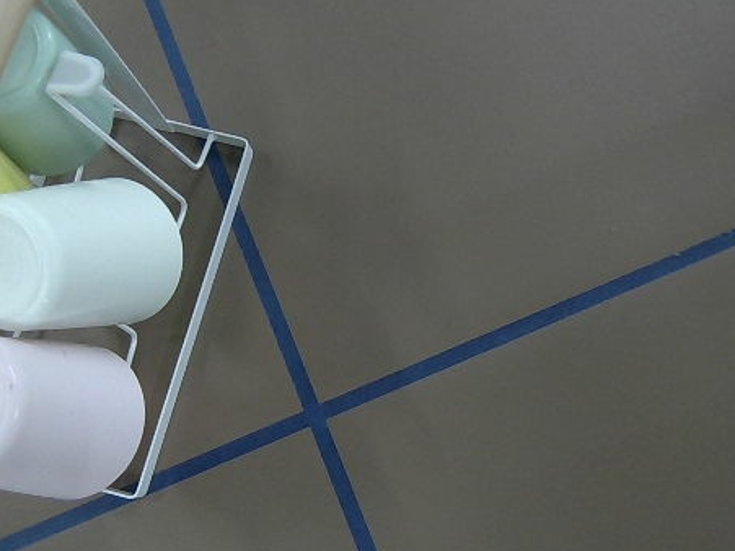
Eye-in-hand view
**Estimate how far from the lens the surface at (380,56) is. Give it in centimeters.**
49.7 centimeters

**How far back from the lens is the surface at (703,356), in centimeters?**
43.5 centimeters

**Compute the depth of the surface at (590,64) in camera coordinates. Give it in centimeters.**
48.4 centimeters

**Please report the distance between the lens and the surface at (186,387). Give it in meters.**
0.455 meters

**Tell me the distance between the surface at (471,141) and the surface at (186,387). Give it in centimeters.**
23.2 centimeters

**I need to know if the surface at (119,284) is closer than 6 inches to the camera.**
no

